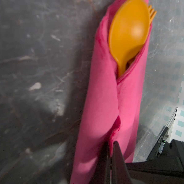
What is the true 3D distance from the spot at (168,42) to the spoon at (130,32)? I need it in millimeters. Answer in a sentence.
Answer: Taking depth into account, the spot at (168,42) and the spoon at (130,32) are 183 mm apart.
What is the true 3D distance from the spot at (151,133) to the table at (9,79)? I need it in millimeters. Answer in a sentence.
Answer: Taking depth into account, the spot at (151,133) and the table at (9,79) are 286 mm apart.
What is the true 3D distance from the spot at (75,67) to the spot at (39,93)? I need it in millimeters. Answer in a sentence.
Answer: Taking depth into account, the spot at (75,67) and the spot at (39,93) are 26 mm apart.
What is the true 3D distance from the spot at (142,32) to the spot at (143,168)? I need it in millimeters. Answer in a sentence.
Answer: Taking depth into account, the spot at (142,32) and the spot at (143,168) are 135 mm apart.
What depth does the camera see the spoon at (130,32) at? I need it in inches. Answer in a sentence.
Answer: The spoon at (130,32) lies at roughly 2.7 in from the camera.
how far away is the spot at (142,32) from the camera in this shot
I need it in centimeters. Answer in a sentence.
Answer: Relative to the camera, the spot at (142,32) sits at a depth of 7.1 cm.
